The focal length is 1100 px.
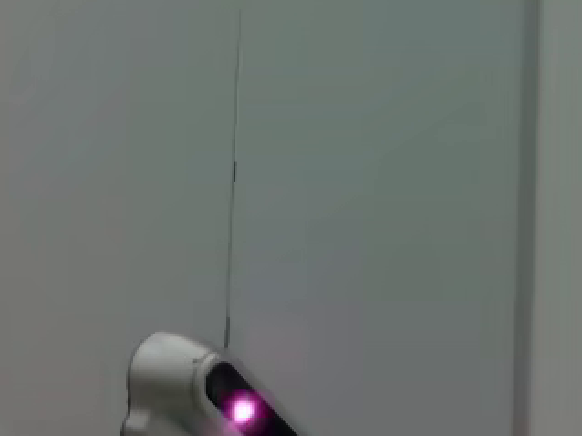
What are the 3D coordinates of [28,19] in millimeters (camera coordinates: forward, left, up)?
(1432, 333, 254)

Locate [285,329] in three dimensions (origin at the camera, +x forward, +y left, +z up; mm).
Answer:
(1390, 6, -138)

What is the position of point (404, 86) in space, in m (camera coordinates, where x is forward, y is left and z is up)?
(1.377, -0.142, 0.165)

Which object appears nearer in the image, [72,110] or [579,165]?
[579,165]

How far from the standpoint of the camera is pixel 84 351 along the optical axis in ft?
4.643

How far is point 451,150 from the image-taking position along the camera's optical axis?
136.8cm

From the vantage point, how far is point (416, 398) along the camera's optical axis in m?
1.370

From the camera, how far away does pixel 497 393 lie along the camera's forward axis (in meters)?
1.358

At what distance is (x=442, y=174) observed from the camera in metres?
1.370

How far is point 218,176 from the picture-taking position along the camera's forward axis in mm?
1402

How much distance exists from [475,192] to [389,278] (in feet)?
0.497

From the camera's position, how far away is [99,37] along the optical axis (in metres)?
1.422

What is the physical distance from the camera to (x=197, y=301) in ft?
4.598

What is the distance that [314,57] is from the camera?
1391 mm

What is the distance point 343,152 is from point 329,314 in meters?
0.204

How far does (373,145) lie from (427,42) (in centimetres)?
14.7

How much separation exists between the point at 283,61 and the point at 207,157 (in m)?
0.156

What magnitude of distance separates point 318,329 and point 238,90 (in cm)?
31.8

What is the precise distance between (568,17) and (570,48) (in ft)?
0.115

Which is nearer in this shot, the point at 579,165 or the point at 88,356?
the point at 579,165
